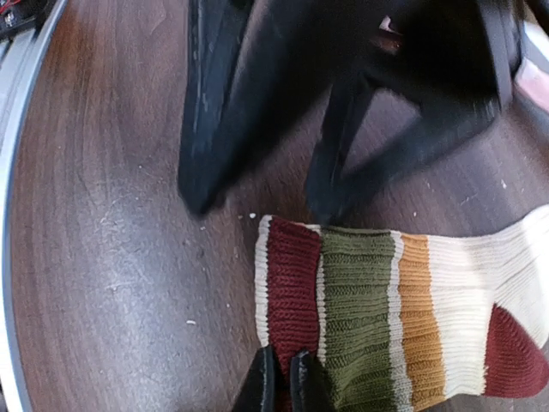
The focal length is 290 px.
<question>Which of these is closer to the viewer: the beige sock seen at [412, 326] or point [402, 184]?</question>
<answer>the beige sock seen at [412, 326]</answer>
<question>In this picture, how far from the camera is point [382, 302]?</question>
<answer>10.8 centimeters</answer>
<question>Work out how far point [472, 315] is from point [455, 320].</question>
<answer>1.2 centimeters</answer>
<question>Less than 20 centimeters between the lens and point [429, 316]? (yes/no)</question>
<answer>yes</answer>
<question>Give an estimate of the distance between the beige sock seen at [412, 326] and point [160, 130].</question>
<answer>14.5 centimeters</answer>
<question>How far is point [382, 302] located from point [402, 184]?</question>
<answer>6.3 centimeters</answer>
